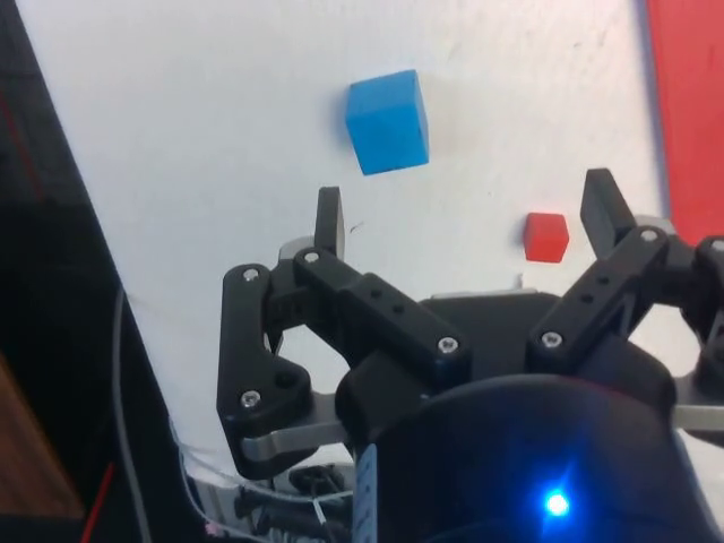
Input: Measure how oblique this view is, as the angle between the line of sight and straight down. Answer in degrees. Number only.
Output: 42
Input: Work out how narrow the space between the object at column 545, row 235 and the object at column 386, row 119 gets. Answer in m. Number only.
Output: 0.121
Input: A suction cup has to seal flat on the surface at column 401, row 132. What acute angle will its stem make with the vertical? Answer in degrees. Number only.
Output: 3
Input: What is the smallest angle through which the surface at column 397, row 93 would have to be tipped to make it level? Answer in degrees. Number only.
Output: 90
